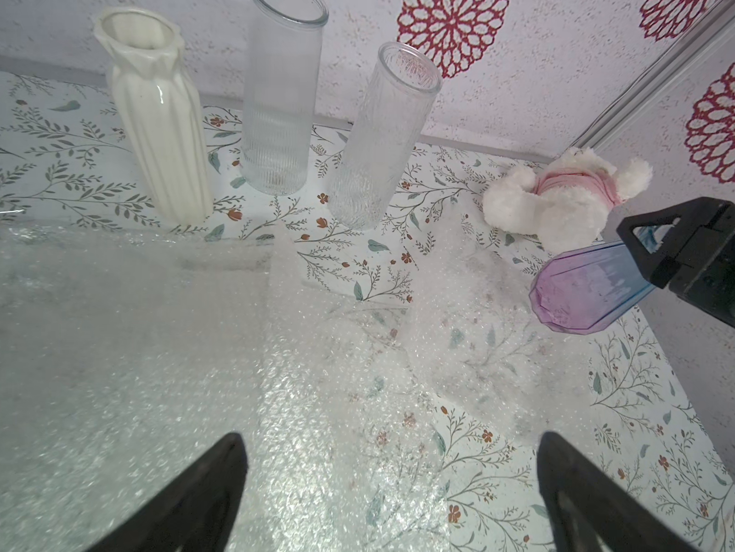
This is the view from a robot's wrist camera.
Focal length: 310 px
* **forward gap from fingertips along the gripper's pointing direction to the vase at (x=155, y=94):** 19 centimetres
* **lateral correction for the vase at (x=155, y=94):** Left
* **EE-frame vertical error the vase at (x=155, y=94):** Up by 10 centimetres
